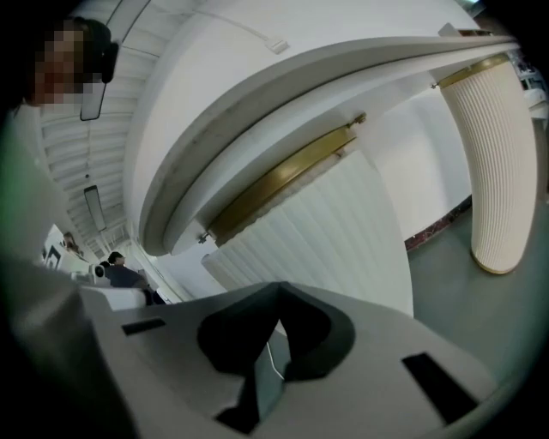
The surface at (190,213) is how far from the camera?
[A] 8 cm [B] 15 cm
A
I'm trying to figure out if the surface at (176,286) or the surface at (235,153) is closer to the camera. Which?
[A] the surface at (176,286) [B] the surface at (235,153)
B
Judging from the image, how far is the surface at (210,182) from the surface at (174,297)?
[A] 1280 cm [B] 372 cm [C] 690 cm
B
Tell me the distance from the viewpoint to the surface at (184,285).
[A] 178 cm [B] 371 cm
A
I'd like the distance from the camera to the surface at (210,182).
[A] 4 cm [B] 7 cm [C] 12 cm [D] 20 cm
B
